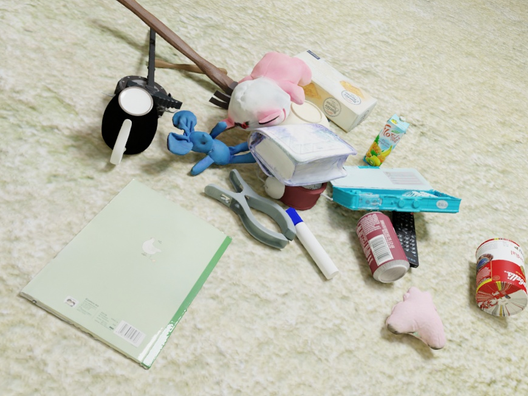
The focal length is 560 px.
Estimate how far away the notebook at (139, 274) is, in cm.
76.6
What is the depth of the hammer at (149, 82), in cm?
105.0
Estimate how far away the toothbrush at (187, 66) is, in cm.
113.0
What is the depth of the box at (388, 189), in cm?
107.0
